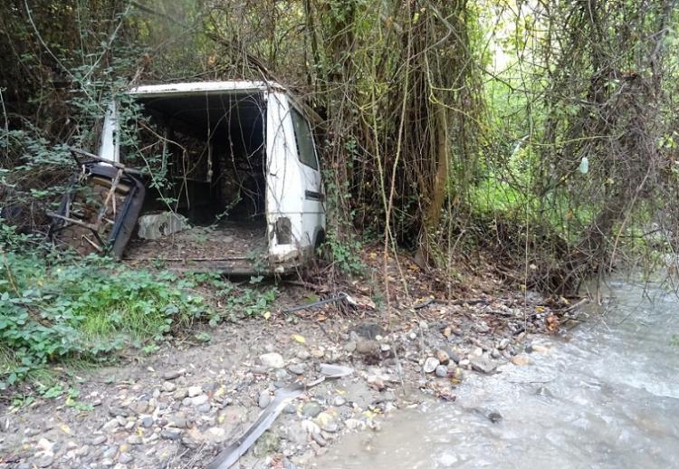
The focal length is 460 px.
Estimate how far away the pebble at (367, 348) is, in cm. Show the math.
Edge pixels: (355, 347), (379, 347)
Physical size ≈ 19.2 cm
Size in pixels = 379 − 355 = 24 px
Depth = focal length × physical size / size in pixels = 460 × 19.2 / 24 = 368.0 cm
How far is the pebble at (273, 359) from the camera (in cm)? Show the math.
Edge pixels: (259, 360), (284, 360)
Physical size ≈ 18.8 cm
Size in pixels = 284 − 259 = 25 px
Depth = focal length × physical size / size in pixels = 460 × 18.8 / 25 = 345.9 cm
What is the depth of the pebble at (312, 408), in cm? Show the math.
Edge pixels: (301, 409), (321, 409)
Physical size ≈ 13.0 cm
Size in pixels = 321 − 301 = 20 px
Depth = focal length × physical size / size in pixels = 460 × 13.0 / 20 = 299.0 cm
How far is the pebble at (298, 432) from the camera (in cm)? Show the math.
Edge pixels: (285, 433), (308, 433)
Physical size ≈ 13.3 cm
Size in pixels = 308 − 285 = 23 px
Depth = focal length × physical size / size in pixels = 460 × 13.3 / 23 = 266.0 cm
